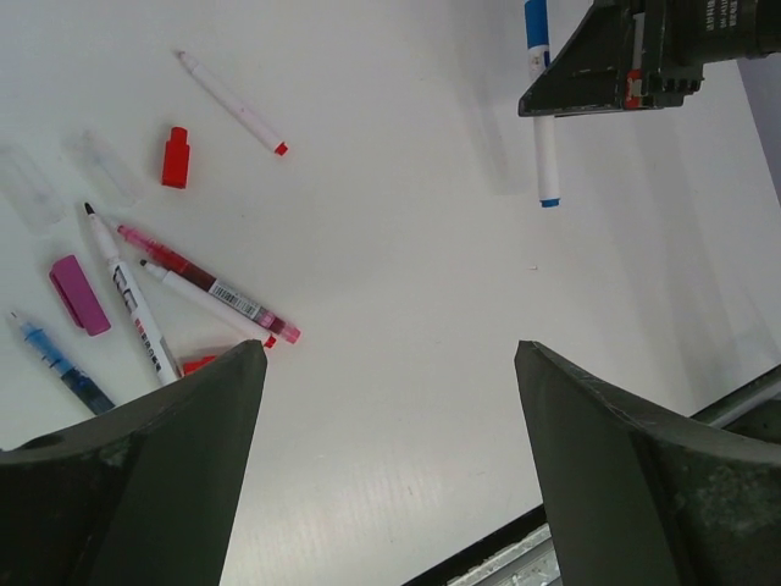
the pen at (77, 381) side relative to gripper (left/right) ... Left
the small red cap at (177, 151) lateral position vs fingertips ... Left by 12.1 centimeters
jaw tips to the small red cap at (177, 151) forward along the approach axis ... 15.4 centimeters
